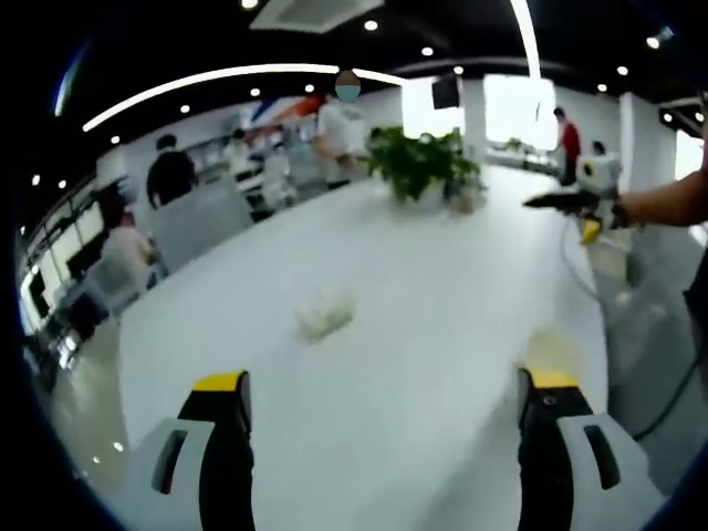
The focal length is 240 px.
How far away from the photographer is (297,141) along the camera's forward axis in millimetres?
3655

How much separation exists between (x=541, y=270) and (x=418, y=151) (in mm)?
477

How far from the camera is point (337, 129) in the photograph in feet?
4.22

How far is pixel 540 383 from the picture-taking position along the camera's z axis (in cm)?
7.6

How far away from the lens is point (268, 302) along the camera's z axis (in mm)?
458

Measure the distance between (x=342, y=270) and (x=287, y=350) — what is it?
0.24 meters

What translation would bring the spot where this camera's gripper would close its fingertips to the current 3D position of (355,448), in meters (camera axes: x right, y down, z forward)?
(-0.023, 0.150, 0.089)

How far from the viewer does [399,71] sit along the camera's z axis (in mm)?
3901

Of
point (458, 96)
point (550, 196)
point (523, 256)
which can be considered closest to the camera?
point (550, 196)

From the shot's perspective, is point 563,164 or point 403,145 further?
point 563,164

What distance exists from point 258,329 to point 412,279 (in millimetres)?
319

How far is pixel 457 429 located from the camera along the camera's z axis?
218 mm

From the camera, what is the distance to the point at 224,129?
339.5cm

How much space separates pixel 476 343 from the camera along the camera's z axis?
1.054ft

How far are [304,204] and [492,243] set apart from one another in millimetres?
874

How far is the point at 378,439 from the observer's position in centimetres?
22.1

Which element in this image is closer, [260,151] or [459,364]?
[459,364]

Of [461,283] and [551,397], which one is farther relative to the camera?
[461,283]

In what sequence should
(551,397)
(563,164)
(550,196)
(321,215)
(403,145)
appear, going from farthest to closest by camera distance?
(563,164)
(321,215)
(403,145)
(550,196)
(551,397)

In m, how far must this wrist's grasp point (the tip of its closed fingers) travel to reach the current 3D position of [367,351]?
0.22

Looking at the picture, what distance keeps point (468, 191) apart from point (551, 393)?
0.77 meters

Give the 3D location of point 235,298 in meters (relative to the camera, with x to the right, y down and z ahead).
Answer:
(-0.336, 0.062, 0.482)

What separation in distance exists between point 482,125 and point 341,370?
5781 millimetres

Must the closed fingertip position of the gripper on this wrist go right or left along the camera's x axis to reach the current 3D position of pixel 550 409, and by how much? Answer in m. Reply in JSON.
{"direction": "right", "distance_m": 0.065}

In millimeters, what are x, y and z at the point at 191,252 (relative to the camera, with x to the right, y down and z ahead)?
(-762, -79, 744)

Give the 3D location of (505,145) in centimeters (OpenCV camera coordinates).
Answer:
(224.9, -223.4, 329.0)

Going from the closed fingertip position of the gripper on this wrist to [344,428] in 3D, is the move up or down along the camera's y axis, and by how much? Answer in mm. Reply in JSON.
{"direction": "down", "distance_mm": 137}
